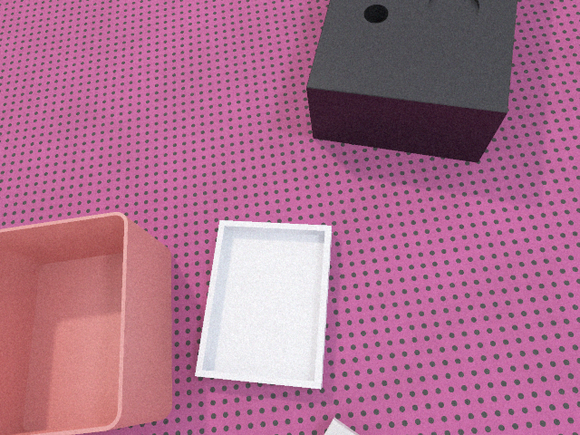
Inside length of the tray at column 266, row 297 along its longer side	0.11 metres
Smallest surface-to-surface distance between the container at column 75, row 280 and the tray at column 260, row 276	0.02 metres
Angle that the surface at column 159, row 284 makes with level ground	90°
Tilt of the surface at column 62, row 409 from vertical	90°
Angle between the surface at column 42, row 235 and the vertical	0°
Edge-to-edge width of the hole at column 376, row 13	0.02 metres
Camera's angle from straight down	22°
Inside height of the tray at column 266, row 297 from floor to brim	0.01 metres
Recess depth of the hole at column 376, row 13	0.01 metres
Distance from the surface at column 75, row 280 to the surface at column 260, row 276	0.15 metres
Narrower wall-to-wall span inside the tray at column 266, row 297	0.08 metres
